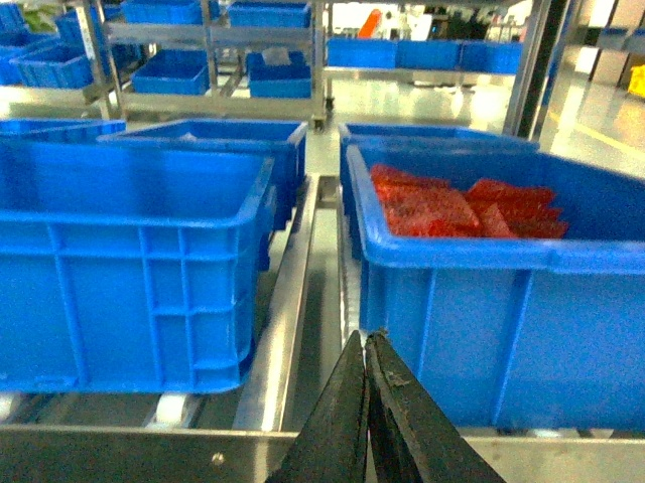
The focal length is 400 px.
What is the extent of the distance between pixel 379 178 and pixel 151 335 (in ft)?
1.459

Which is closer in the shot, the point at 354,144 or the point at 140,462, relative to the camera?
the point at 140,462

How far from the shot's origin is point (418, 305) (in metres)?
0.284

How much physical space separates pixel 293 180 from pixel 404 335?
55.1cm

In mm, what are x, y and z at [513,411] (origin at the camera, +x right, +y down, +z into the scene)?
(152, 134, 329)

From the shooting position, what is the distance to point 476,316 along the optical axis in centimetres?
28.9

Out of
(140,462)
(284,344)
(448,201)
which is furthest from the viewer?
(448,201)

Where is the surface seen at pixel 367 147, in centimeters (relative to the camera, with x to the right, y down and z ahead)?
(6.7, -17.8, 70.3)

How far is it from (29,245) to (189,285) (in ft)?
0.381

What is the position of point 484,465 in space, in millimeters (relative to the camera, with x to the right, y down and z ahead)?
(25, 35, 64)

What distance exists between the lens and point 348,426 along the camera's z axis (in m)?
0.069

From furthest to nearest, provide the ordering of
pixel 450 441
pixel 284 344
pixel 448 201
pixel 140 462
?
pixel 448 201, pixel 284 344, pixel 140 462, pixel 450 441

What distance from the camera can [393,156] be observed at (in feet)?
2.315

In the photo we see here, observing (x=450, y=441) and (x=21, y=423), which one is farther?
(x=21, y=423)

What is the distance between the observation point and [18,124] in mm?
1066

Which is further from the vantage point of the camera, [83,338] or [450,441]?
[83,338]

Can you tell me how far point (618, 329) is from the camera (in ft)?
0.968

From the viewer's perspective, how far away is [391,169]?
0.681m

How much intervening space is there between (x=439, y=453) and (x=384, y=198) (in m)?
0.571

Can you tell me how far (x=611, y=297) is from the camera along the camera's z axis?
0.282m

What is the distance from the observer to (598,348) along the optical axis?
0.995 feet

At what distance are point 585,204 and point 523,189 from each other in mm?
90

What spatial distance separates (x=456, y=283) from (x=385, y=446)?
0.711ft
